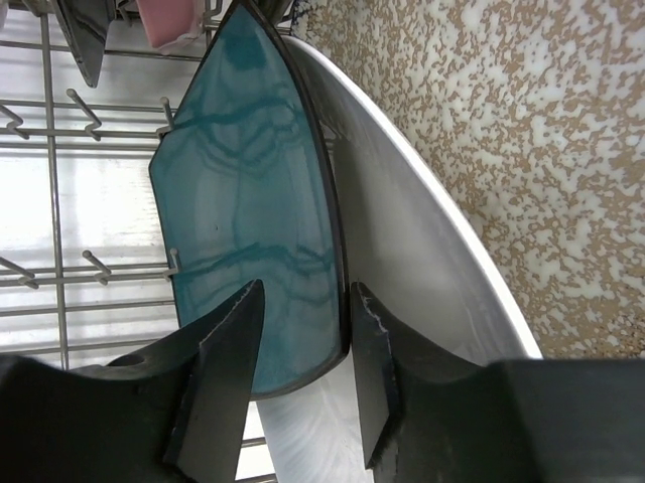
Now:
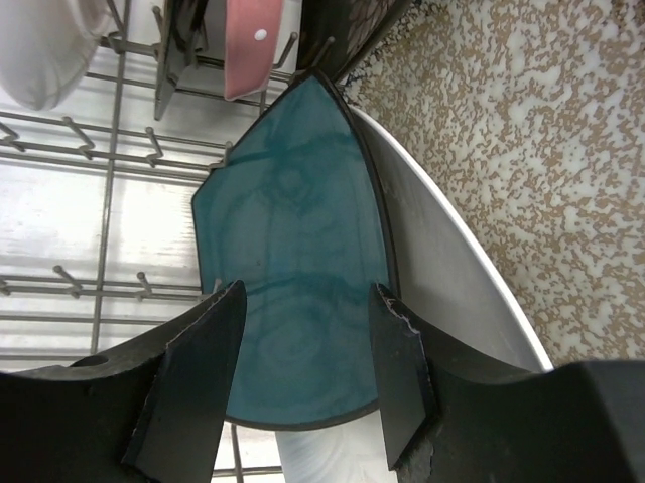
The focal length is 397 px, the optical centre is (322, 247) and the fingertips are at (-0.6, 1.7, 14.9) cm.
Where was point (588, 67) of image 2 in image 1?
out of view
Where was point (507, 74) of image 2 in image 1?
out of view
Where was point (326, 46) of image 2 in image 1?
out of view
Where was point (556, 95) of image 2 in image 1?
out of view
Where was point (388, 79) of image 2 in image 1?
[335, 9]
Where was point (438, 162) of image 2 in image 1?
[396, 93]
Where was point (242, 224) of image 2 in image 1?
[200, 195]
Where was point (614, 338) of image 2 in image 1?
[595, 259]
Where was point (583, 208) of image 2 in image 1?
[550, 115]
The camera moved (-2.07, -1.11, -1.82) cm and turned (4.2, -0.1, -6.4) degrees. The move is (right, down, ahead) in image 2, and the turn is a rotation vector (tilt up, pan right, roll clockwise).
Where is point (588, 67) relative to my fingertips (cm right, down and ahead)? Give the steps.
Match in image 1: out of view, so can't triangulate
Depth ≈ 14.8 cm
Right of the camera ≈ 10.1 cm
Down from the camera ≈ -6.8 cm
From the fingertips = (right, down, depth) - fingertips = (10.1, -6.8, 14.8) - (-0.6, 1.7, 14.9) = (10.7, -8.5, -0.1) cm
Between the fingers? no
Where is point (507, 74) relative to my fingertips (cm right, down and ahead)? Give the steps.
Match in image 1: out of view, so can't triangulate
Depth ≈ 18.1 cm
Right of the camera = (x - centre x) · depth / focal length = (507 - 322) · 18.1 / 397 = 8.4 cm
Down from the camera = (y - centre y) · depth / focal length = (74 - 247) · 18.1 / 397 = -7.9 cm
From the fingertips = (right, down, depth) - fingertips = (8.4, -7.9, 18.1) - (-0.6, 1.7, 14.9) = (9.0, -9.6, 3.2) cm
Between the fingers? no
